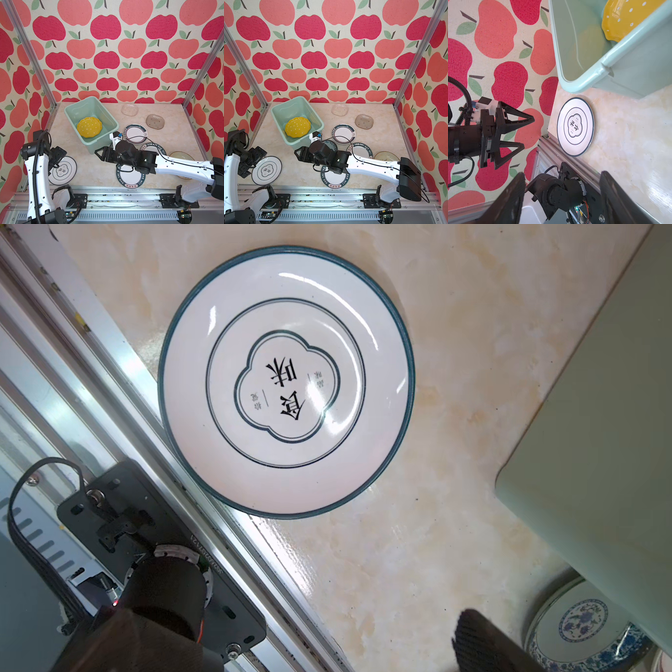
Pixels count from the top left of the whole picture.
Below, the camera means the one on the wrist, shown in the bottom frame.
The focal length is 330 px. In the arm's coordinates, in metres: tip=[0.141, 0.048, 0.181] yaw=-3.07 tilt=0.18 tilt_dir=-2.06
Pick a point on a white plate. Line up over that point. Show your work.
White plate: at (287, 380)
Going straight down, the gripper lands at: (272, 435)
Gap right in the image ≈ 0.011 m
Gap up in the image ≈ 0.039 m
Image right, in the arm's axes = (cos(yaw), sin(yaw)) = (cos(-3.07), sin(-3.07)) = (-0.997, -0.072)
Image up, in the arm's axes = (-sin(yaw), cos(yaw)) = (0.072, -0.997)
Move = gap right · image right + gap up · image up = 0.011 · (-0.997, -0.072) + 0.039 · (0.072, -0.997) = (-0.008, -0.040) m
New position = tip + move = (0.141, 0.048) + (-0.008, -0.040) = (0.133, 0.008) m
Distance to move = √((-0.008)² + (-0.040)²) = 0.041 m
Lined up before moving (within 0.02 m)? 0.041 ≥ 0.02, so no
